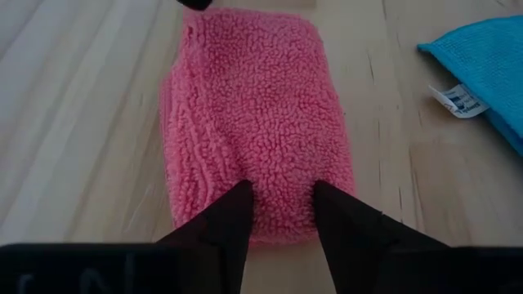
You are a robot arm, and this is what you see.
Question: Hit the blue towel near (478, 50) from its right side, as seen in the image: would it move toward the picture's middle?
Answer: yes

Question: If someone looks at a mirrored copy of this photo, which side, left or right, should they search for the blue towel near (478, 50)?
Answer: left

